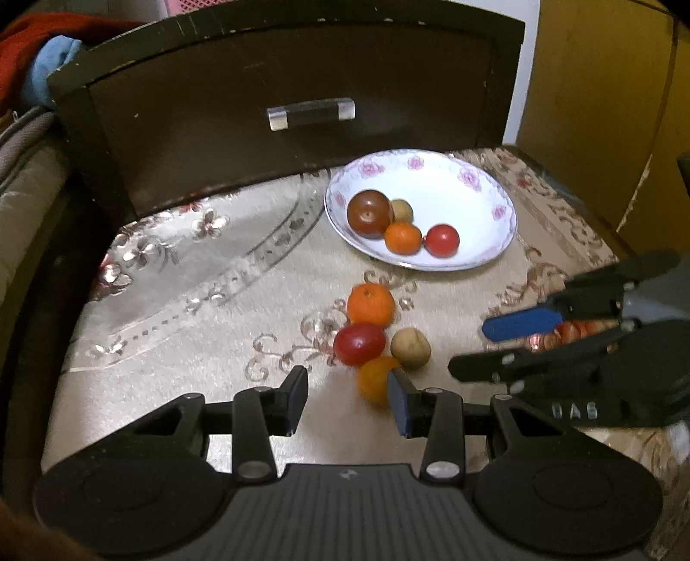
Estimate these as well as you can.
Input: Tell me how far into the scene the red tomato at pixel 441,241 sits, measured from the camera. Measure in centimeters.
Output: 25.5 centimeters
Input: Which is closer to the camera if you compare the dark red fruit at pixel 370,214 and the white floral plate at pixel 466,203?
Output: The dark red fruit
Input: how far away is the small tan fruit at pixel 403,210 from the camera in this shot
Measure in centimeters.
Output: 28.4 centimeters
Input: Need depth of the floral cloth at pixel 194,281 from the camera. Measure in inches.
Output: 10.6 inches
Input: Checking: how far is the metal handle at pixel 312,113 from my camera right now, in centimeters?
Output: 28.6 centimeters
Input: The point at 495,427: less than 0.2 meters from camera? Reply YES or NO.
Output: YES
